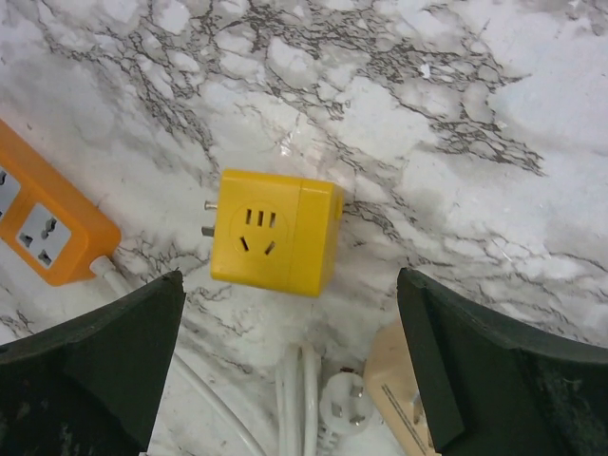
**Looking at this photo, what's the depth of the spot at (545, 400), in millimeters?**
roughly 59 mm

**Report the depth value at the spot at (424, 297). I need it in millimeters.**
roughly 117 mm

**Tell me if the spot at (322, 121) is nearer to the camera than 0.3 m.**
yes

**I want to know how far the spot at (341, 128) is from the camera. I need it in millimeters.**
roughly 236 mm

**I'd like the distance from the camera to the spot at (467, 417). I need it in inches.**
roughly 3.5 in

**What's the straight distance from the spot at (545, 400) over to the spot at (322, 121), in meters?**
roughly 0.205 m

